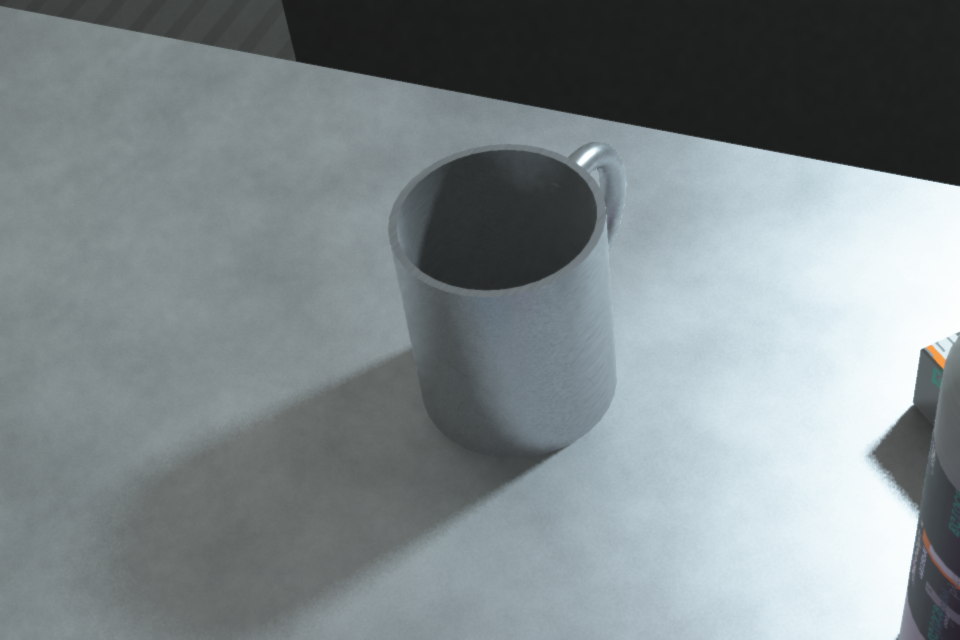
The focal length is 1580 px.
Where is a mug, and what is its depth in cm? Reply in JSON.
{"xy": [522, 338], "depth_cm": 52.7}
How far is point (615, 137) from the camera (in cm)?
68.6
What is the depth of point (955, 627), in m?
0.444
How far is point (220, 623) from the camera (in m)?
0.540
